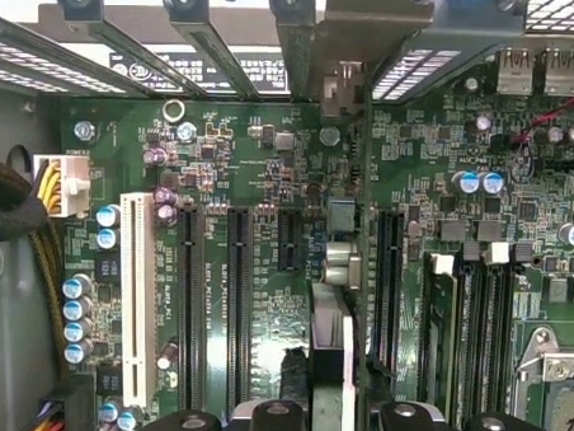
Input: What's the distance from my viewpoint to the spot at (59, 403)?
a: 196mm b: 98mm
Output: a: 196mm
Input: What's the distance from my viewpoint to the motherboard at (537, 197)?
a: 110mm b: 202mm c: 371mm
Output: b: 202mm
Input: What's the distance from my viewpoint to the spot at (118, 50)?
a: 63mm b: 122mm
Output: b: 122mm
Input: What's the distance from my viewpoint to the spot at (56, 92)?
a: 135mm b: 192mm c: 94mm d: 66mm
Output: b: 192mm
Input: What's the distance from my viewpoint to the spot at (207, 24)?
a: 99mm b: 56mm c: 176mm d: 313mm
Output: a: 99mm
Input: What's the distance from my viewpoint to the spot at (221, 28)?
a: 47mm b: 31mm c: 70mm d: 106mm
Output: d: 106mm
Input: Depth of the spot at (512, 9) from the viewer?
a: 47mm b: 179mm c: 92mm d: 24mm
Output: c: 92mm
